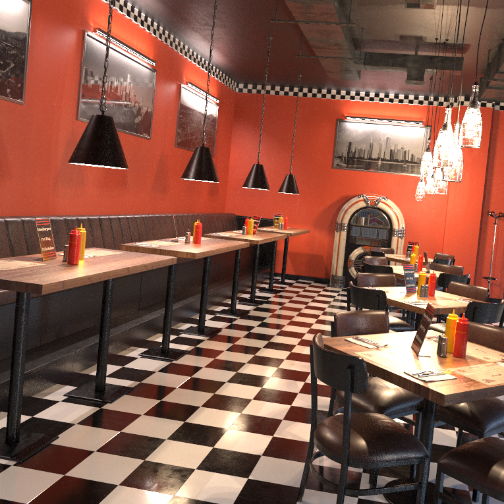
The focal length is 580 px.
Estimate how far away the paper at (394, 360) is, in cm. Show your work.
Edges: (356, 354), (437, 358)
Real size: about 40.7 cm
Apparent size = sqrt((437 - 356)^2 + (358 - 354)^2) = 81 px
Depth = focal length * real size / apparent size = 580 * 40.7 / 81 = 291.4 cm
